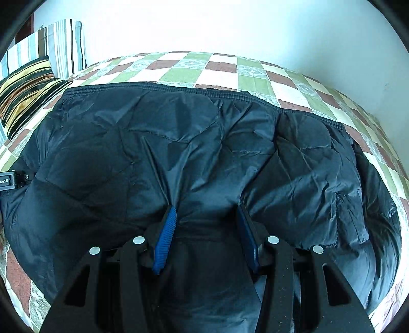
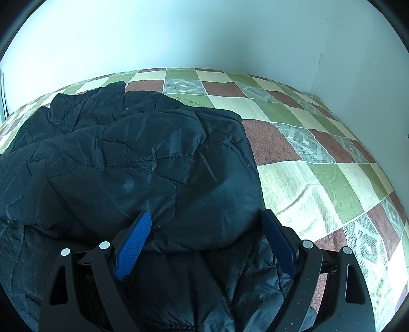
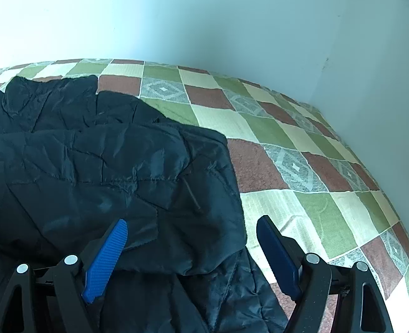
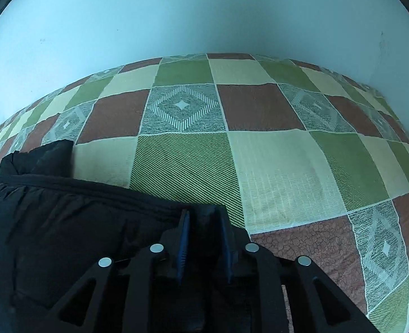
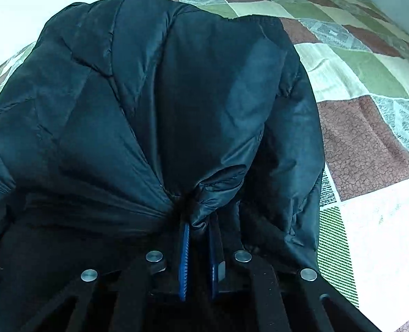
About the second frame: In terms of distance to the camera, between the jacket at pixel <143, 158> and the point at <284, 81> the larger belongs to the point at <284, 81>.
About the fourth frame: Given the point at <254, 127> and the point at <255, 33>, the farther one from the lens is the point at <255, 33>.
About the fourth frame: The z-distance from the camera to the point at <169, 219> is 12.0 cm.
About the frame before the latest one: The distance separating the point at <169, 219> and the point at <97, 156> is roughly 11.6 cm.
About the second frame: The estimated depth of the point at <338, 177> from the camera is 18.7 cm.
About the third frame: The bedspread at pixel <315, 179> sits 28.8 cm from the camera.
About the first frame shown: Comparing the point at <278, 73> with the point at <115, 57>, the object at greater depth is the point at <115, 57>.
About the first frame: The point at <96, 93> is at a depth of 17.1 cm.
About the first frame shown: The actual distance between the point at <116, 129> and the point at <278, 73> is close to 56.5 cm.
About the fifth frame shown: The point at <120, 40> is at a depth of 10.2 cm.
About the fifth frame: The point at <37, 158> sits 10.0 cm from the camera.
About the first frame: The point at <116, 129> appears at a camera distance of 14.4 cm.
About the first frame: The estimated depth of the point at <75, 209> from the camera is 9.4 cm.
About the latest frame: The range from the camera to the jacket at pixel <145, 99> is 10.4 cm.
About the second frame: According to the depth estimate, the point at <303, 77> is 56.1 cm from the camera.
